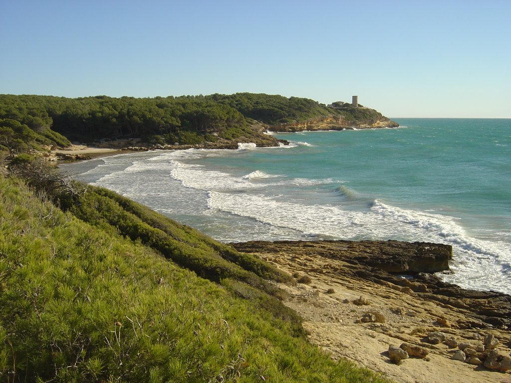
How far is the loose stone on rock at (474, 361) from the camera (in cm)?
790.2
